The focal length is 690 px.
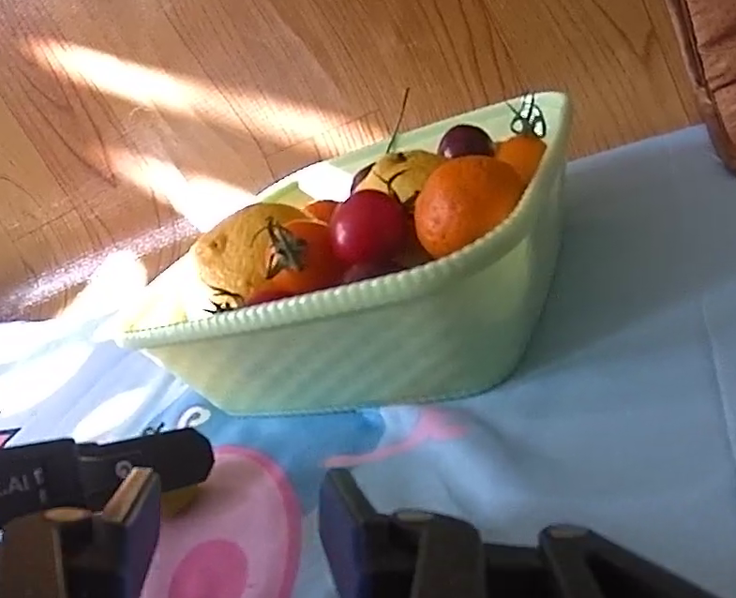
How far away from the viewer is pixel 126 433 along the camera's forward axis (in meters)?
0.30

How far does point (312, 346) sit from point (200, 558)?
7.6cm

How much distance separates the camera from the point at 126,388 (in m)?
0.35

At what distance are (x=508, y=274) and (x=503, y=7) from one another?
24.2cm

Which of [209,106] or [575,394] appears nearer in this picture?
[575,394]

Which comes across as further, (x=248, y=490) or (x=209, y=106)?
(x=209, y=106)

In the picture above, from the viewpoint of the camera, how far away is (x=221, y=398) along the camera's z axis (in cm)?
26.7

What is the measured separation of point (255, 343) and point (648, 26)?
29.9 centimetres

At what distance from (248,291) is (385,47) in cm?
21.9

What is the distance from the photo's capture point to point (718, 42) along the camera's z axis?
1.111 feet

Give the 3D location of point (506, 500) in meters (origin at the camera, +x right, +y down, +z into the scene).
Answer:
(0.037, 0.051, 0.174)

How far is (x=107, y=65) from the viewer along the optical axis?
449 millimetres

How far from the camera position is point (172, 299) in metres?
0.30

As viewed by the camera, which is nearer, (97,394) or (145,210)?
(97,394)

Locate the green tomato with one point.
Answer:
(184,495)

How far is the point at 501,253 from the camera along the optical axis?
18.8cm

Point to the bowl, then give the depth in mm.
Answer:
(373,329), 206 mm

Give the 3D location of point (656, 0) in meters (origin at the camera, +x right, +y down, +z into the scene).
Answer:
(0.172, -0.168, 0.352)

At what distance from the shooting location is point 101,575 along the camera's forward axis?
0.08 meters
